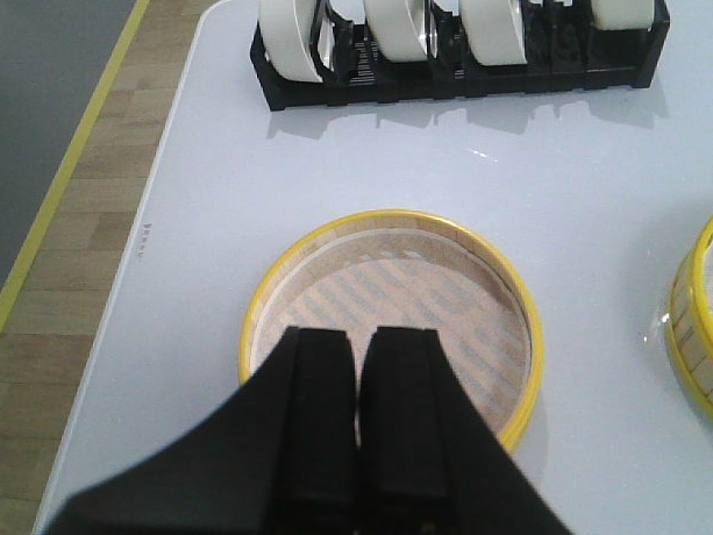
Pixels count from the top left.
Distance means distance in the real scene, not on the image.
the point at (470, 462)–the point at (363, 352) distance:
37.6 cm
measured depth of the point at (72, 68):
195.2 cm
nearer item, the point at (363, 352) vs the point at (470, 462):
the point at (470, 462)
